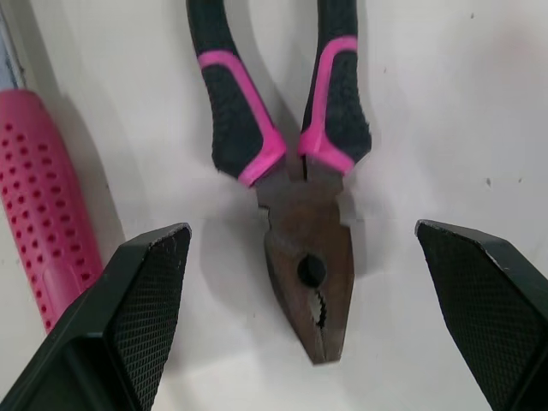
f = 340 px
Weighing the spot at (x=503, y=282) against the spot at (x=279, y=79) for camera distance, the nearer is the spot at (x=503, y=282).
Weighing the spot at (x=123, y=296) against the pliers seen at (x=295, y=170) for camera distance, the nearer is the spot at (x=123, y=296).
The distance separating the spot at (x=503, y=282) and the pliers seen at (x=295, y=170) is roughly 65mm.
A straight line from the spot at (x=32, y=108) to the spot at (x=216, y=383) would be 108mm long.
